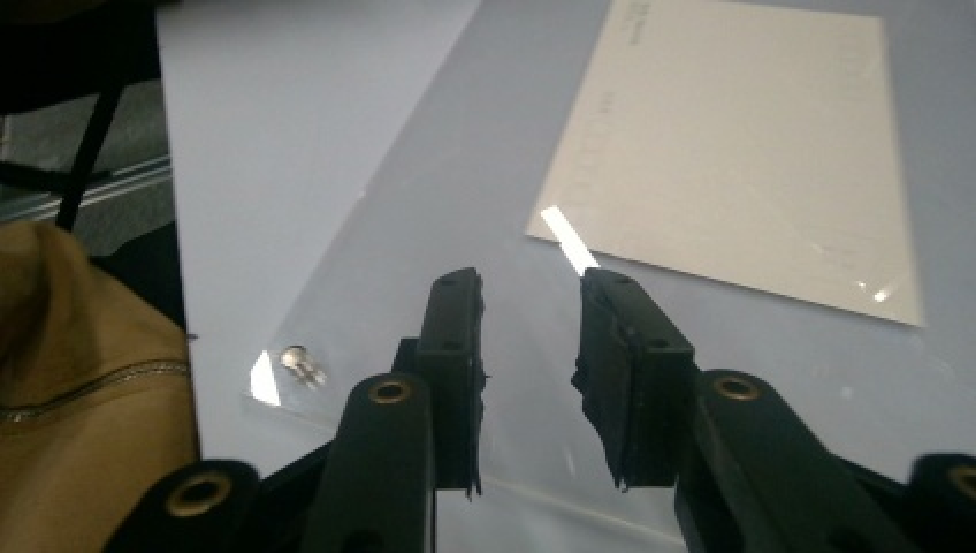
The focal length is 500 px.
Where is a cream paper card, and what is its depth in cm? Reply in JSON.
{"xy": [746, 148], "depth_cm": 21.1}
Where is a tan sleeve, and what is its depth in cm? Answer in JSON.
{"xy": [79, 346], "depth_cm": 21.9}
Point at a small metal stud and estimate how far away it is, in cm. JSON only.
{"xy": [302, 367], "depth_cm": 17.0}
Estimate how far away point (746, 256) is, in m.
0.18
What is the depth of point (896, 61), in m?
0.24
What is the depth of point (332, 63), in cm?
26.2
